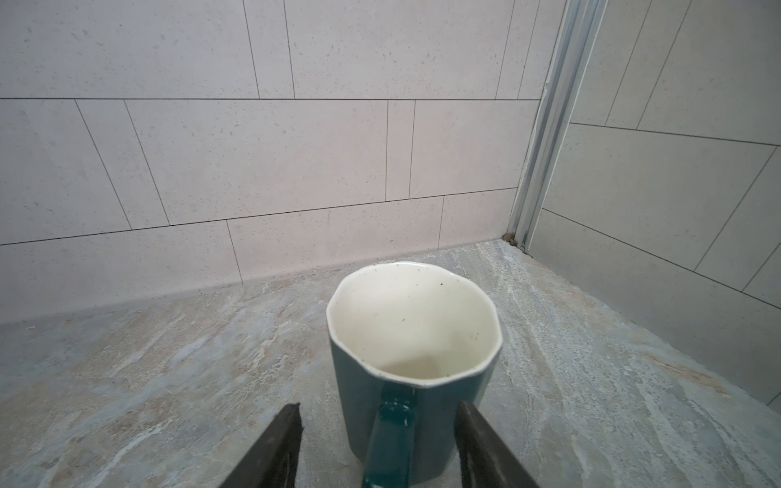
Question: To touch the teal mug, would the camera have to travel farther than the green handle is from it? Return JSON.
Answer: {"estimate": "yes"}

Question: If the photo is trimmed a little at a time from the bottom, which of the green handle or the teal mug gets cut off first? Return JSON.
Answer: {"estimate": "the green handle"}

Question: If a sensor reports each object's distance from the lens in meters, which reading would be lower, the green handle or the teal mug? Return JSON.
Answer: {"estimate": "the green handle"}

